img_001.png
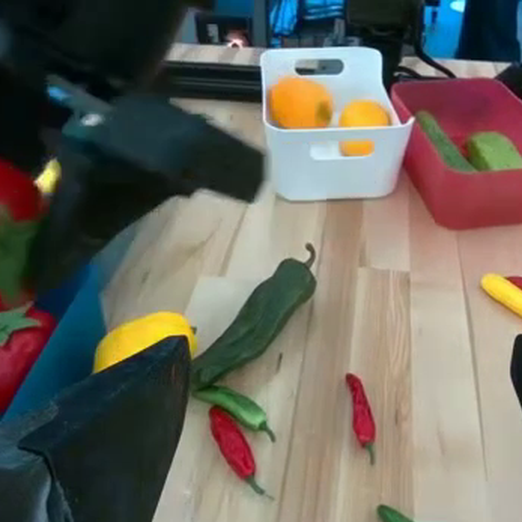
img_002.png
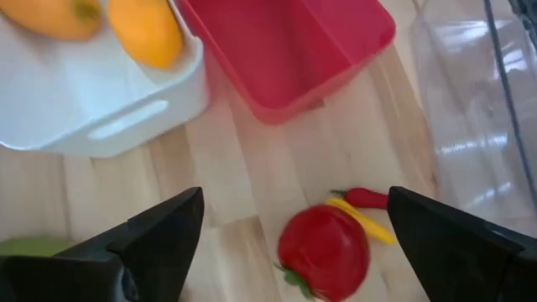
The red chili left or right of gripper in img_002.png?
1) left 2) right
2
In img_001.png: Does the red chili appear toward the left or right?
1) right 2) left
1
